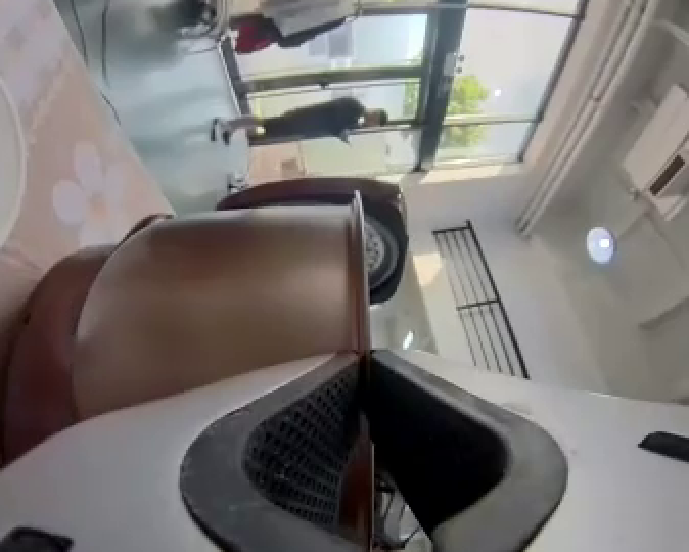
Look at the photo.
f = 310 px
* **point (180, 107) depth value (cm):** 198
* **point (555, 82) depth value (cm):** 321
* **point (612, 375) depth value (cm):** 416
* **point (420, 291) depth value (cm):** 506
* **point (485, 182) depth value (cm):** 466
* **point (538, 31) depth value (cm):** 256
